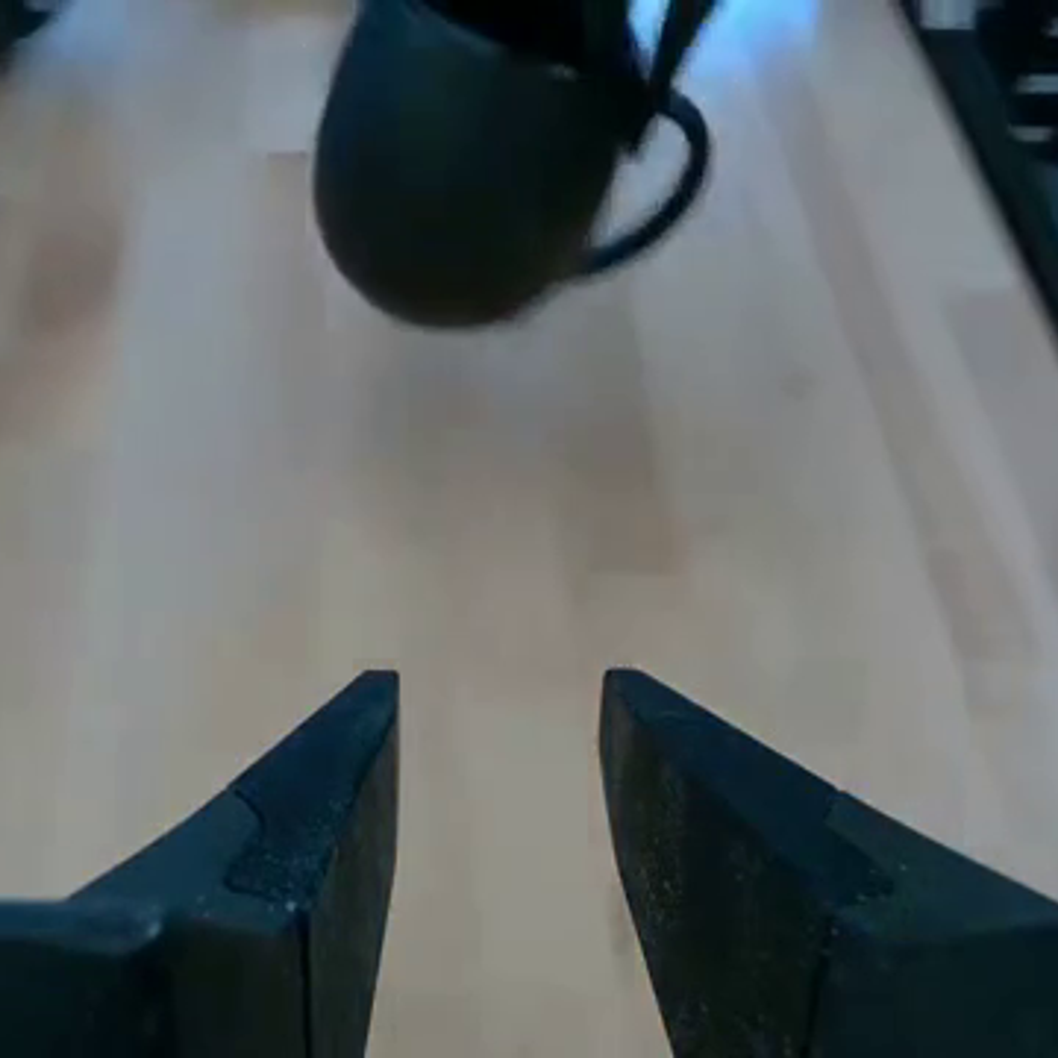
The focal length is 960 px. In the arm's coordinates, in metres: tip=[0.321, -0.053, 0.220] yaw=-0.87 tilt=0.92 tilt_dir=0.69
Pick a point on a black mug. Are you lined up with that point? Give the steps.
Black mug: at (459, 163)
Going straight down, the gripper lands at: (436, 981)
Error right in the picture ≈ 0.006 m
Error up in the picture ≈ 0.199 m
Picture right, in the arm's axes = (cos(yaw), sin(yaw)) = (cos(-0.87), sin(-0.87)) = (0.645, -0.764)
Picture up, in the arm's axes = (-sin(yaw), cos(yaw)) = (0.764, 0.645)
Move = error right × picture right + error up × picture up = 0.006 × (0.645, -0.764) + 0.199 × (0.764, 0.645) = (0.156, 0.124) m
Goal = tip + move = (0.321, -0.053) + (0.156, 0.124) = (0.477, 0.071) m
Distance to move = √(0.156² + 0.124²) = 0.199 m
Lined up (within 0.02 m)? 0.199 ≥ 0.02, so no
